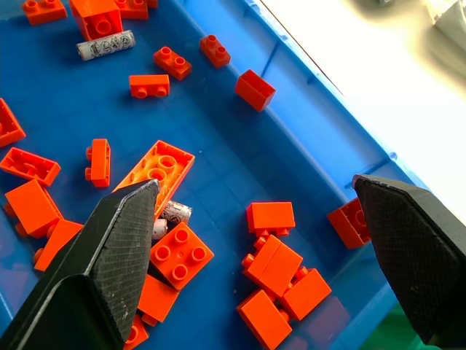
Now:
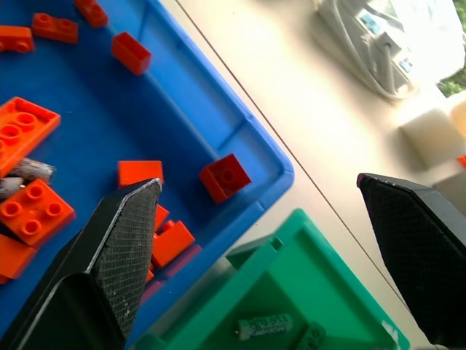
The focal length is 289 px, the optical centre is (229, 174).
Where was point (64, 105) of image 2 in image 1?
[195, 145]
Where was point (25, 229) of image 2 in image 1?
[174, 274]
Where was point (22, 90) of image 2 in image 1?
[161, 133]
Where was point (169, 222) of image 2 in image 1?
[302, 269]
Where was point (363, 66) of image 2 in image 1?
out of view
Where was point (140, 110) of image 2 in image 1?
[263, 147]
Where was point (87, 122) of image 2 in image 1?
[216, 161]
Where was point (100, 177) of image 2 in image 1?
[231, 218]
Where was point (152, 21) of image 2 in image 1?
[281, 58]
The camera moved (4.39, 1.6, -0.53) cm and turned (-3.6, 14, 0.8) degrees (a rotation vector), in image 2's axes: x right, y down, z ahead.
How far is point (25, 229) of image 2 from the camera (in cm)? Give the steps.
In image 1: (174, 274)
Lens distortion: small
Corrected for the turn = (174, 274) rotated by (3.6, -14, -0.8) degrees = (99, 262)
Disparity in x = 99 - 25 = 74 px
Pixels from centre = 99 - 229 = -130 px
Depth = (focal length × move right - pixels from centre × move ahead) / disparity = (289 × 4.39 - (-130) × (-0.53)) / 74 = (1268.71 - 68.9) / 74 = 1199.81 / 74 = 16.2 cm
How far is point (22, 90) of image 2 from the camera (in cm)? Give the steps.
In image 1: (161, 133)
Lens distortion: small
Corrected for the turn = (161, 133) rotated by (3.6, -14, -0.8) degrees = (78, 111)
Disparity in x = 78 - 22 = 56 px
Pixels from centre = 78 - 229 = -151 px
Depth = (focal length × move right - pixels from centre × move ahead) / disparity = (289 × 4.39 - (-151) × (-0.53)) / 56 = (1268.71 - 80.03) / 56 = 1188.68 / 56 = 21.2 cm
